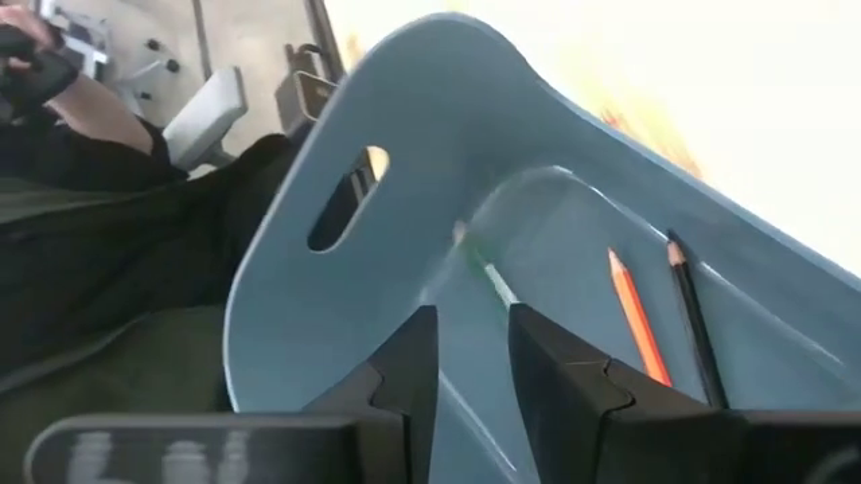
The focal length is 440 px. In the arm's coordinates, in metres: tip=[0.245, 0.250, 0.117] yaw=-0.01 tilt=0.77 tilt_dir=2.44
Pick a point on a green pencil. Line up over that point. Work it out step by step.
Green pencil: at (487, 274)
Where the gripper would land: (612, 303)
Gap right in the picture ≈ -0.070 m
Gap up in the picture ≈ 0.015 m
Picture right, in the arm's axes = (cos(yaw), sin(yaw)) = (cos(-0.01), sin(-0.01)) = (1.000, -0.010)
Picture up, in the arm's axes = (-sin(yaw), cos(yaw)) = (0.010, 1.000)
Move = gap right × picture right + gap up × picture up = -0.070 × (1.000, -0.010) + 0.015 × (0.010, 1.000) = (-0.070, 0.016) m
Goal = tip + move = (0.245, 0.250) + (-0.070, 0.016) = (0.175, 0.266) m
Length of the move = √((-0.070)² + 0.016²) = 0.072 m
Lined up to begin with (within 0.02 m)? 0.072 ≥ 0.02, so no
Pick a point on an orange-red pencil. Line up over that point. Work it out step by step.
Orange-red pencil: at (637, 327)
Where the gripper would land: (612, 303)
Gap right in the picture ≈ 0.012 m
Gap up in the picture ≈ -0.011 m
Picture right, in the arm's axes = (cos(yaw), sin(yaw)) = (cos(-0.01), sin(-0.01)) = (1.000, -0.010)
Picture up, in the arm's axes = (-sin(yaw), cos(yaw)) = (0.010, 1.000)
Move = gap right × picture right + gap up × picture up = 0.012 × (1.000, -0.010) + (-0.011) × (0.010, 1.000) = (0.012, -0.011) m
Goal = tip + move = (0.245, 0.250) + (0.012, -0.011) = (0.257, 0.239) m
Length of the move = √(0.012² + (-0.011)²) = 0.016 m
Lined up to begin with (within 0.02 m)? 0.016 < 0.02, so yes
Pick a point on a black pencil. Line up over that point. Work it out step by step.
Black pencil: at (690, 320)
Where the gripper would land: (612, 303)
Gap right in the picture ≈ 0.034 m
Gap up in the picture ≈ -0.007 m
Picture right, in the arm's axes = (cos(yaw), sin(yaw)) = (cos(-0.01), sin(-0.01)) = (1.000, -0.010)
Picture up, in the arm's axes = (-sin(yaw), cos(yaw)) = (0.010, 1.000)
Move = gap right × picture right + gap up × picture up = 0.034 × (1.000, -0.010) + (-0.007) × (0.010, 1.000) = (0.034, -0.007) m
Goal = tip + move = (0.245, 0.250) + (0.034, -0.007) = (0.279, 0.243) m
Length of the move = √(0.034² + (-0.007)²) = 0.035 m
Lined up to begin with (within 0.02 m)? 0.035 ≥ 0.02, so no
